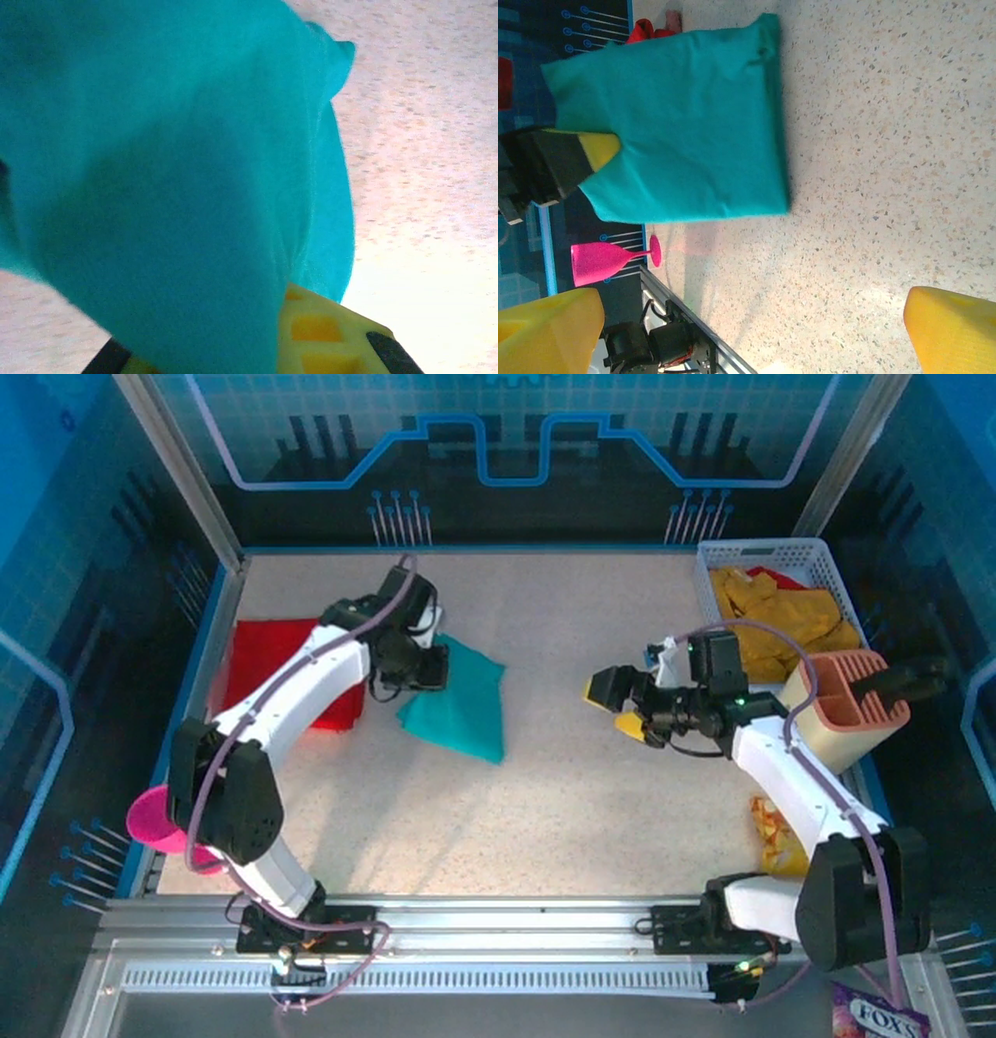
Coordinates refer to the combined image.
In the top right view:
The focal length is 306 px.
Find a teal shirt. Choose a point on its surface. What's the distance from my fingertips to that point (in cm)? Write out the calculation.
Where the fingertips would meet: at (752, 303), depth ≈ 9.3 cm
Teal shirt: at (677, 125), depth ≈ 28.8 cm
Forward = object depth - fingertip depth = 28.8 - 9.3 = 19.5 cm
Right of the fingertips ≈ -6.8 cm
Down from the fingertips ≈ -9.6 cm
Straight-line distance = √(forward² + right² + down²) = √(19.5² + (-6.8)² + (-9.6)²) = 22.8 cm
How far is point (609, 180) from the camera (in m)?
0.293
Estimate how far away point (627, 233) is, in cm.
79.1
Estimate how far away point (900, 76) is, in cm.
20.8
